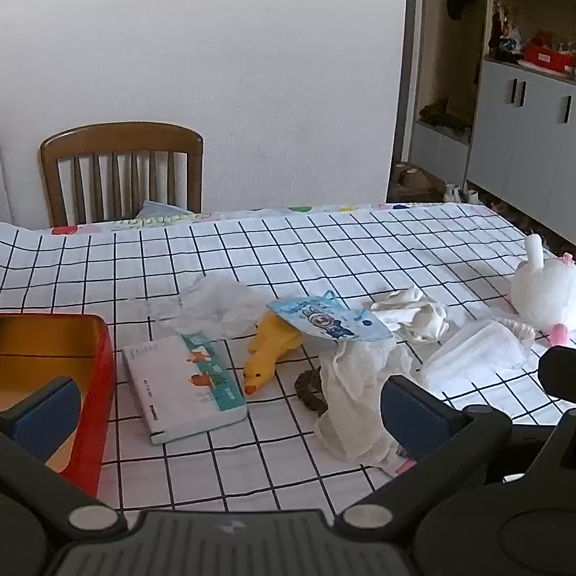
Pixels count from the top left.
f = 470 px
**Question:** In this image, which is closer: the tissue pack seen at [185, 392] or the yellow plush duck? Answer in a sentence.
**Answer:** The tissue pack is nearer the lens.

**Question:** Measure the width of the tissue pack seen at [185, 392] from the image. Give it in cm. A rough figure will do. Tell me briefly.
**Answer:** Roughly 8 cm.

